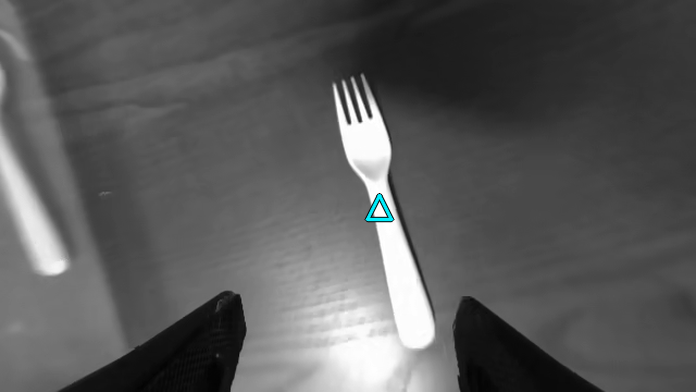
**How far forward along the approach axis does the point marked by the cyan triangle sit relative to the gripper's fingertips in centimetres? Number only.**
11.3

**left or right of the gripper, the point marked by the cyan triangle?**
right

